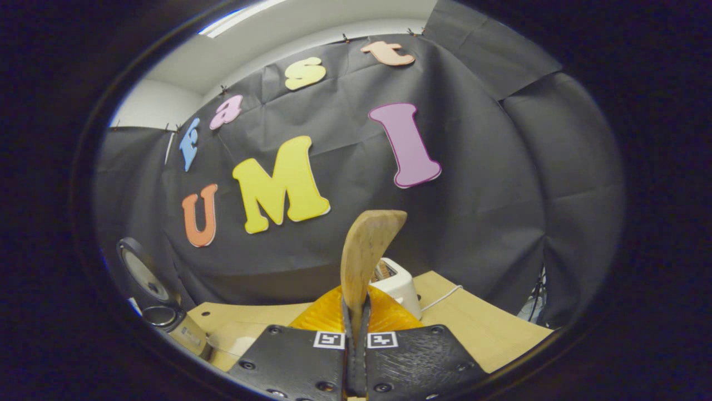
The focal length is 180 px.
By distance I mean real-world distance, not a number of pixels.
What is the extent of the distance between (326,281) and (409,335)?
583 mm

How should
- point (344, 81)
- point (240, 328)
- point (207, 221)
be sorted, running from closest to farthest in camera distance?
1. point (240, 328)
2. point (344, 81)
3. point (207, 221)

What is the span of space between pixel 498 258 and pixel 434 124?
0.57 meters

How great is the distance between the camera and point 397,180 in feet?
1.69

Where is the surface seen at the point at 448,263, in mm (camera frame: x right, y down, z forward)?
(346, 188, 581)

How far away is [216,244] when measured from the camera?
24.97 inches

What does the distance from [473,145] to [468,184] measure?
0.16 meters

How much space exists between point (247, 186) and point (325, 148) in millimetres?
339

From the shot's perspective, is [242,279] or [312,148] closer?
[312,148]

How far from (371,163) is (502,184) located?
451 mm

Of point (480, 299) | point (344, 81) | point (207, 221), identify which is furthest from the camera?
point (207, 221)

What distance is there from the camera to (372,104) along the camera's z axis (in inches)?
20.69

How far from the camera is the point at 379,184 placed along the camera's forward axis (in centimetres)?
52.7

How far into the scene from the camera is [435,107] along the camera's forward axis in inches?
18.81

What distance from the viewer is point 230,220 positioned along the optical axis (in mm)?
627

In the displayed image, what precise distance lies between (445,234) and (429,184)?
19.9 cm

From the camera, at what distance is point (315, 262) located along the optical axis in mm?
585

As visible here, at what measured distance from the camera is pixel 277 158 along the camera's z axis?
0.58m

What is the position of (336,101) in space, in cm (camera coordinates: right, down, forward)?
(-5.8, -49.0, 56.0)

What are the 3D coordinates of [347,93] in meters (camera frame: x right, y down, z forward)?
(-0.017, -0.531, 0.550)

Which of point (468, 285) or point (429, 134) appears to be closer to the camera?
point (429, 134)

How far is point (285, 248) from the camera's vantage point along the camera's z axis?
593 mm

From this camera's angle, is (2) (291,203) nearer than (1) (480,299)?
No
